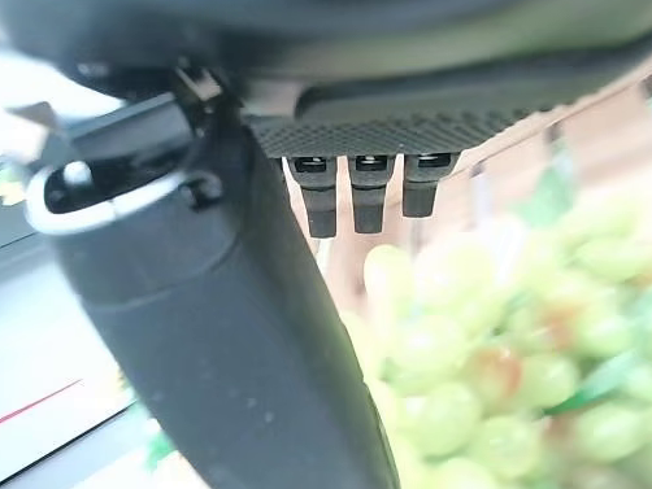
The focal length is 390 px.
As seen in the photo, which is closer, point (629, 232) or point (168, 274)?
point (168, 274)

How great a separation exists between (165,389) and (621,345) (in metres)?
0.181

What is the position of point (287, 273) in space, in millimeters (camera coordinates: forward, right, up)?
(61, -6, -4)

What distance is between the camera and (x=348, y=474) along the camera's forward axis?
0.249 ft

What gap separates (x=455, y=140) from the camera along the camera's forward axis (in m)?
0.079

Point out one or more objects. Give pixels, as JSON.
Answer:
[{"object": "grapes", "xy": [520, 383]}]

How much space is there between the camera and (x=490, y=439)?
14.6cm

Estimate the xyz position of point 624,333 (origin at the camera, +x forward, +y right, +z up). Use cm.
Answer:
(16.4, 12.5, -3.8)

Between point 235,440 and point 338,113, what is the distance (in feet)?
0.189

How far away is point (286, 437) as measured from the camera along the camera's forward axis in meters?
0.069

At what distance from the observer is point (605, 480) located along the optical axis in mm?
142

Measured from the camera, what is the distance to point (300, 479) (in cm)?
7.3

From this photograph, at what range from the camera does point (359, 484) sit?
7.8 centimetres

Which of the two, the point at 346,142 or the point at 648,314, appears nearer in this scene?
the point at 346,142

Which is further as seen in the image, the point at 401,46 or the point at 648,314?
the point at 648,314

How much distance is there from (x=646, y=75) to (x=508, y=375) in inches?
9.31

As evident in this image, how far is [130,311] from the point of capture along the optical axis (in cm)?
5.3
